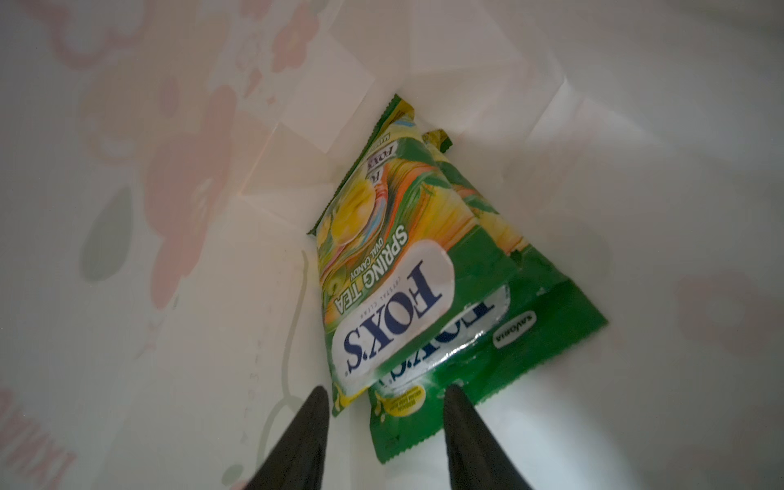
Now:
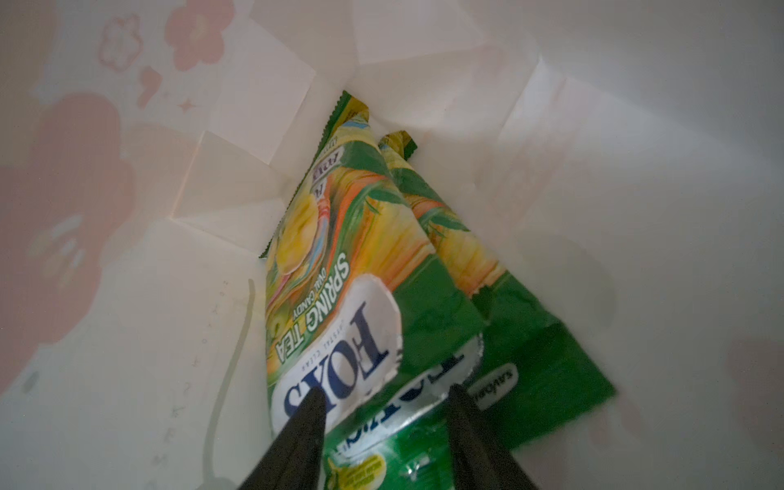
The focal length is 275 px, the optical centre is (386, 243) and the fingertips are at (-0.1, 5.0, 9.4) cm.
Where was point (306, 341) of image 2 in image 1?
[364, 295]
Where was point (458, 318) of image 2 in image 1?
[499, 267]
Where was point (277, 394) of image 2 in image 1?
[337, 337]
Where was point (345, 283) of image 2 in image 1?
[403, 248]
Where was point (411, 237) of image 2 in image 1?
[461, 213]
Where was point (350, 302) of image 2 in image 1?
[407, 262]
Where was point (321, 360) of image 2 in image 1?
[378, 309]
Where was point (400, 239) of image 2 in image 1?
[452, 214]
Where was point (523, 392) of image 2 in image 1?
[539, 329]
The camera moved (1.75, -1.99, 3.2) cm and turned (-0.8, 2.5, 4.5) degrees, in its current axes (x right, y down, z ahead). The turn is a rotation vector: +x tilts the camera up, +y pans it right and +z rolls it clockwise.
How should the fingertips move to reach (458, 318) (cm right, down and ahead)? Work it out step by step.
Same point in image 1: (499, 267)
Lens distortion: small
Corrected for the turn = (499, 267) rotated by (0.8, -2.5, -4.5) degrees = (486, 254)
Disparity in y = 254 - 318 = -64 px
Pixels from centre = 254 - 243 = 11 px
Depth = (focal length * move down - pixels from centre * move ahead) / disparity = (275 * (-1.99) - 11 * 3.2) / (-64) = (-547.25 - 35.2) / (-64) = -582.45 / (-64) = 9.1 cm
Right of the camera: about 2.4 cm
Down from the camera: about 2.3 cm
From the fingertips = (right, down, depth) - fingertips = (2.4, 2.3, 9.1) - (-0.1, 5.0, 9.4) = (2.5, -2.7, -0.3) cm
Between the fingers? no
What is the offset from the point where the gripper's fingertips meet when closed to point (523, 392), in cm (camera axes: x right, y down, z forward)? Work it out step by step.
Same point in image 1: (539, 329)
Lens distortion: small
Corrected for the turn = (539, 329) rotated by (0.8, -2.5, -4.5) degrees = (529, 311)
Disparity in y = 311 - 392 = -81 px
Pixels from centre = 311 - 243 = 68 px
Depth = (focal length * move down - pixels from centre * move ahead) / disparity = (275 * (-1.99) - 68 * 3.2) / (-81) = (-547.25 - 217.6) / (-81) = -764.85 / (-81) = 9.4 cm
Right of the camera: about 4.7 cm
Down from the camera: about 4.8 cm
From the fingertips = (right, down, depth) - fingertips = (4.7, 4.8, 9.4) - (-0.1, 5.0, 9.4) = (4.8, -0.2, 0.0) cm
Between the fingers? maybe
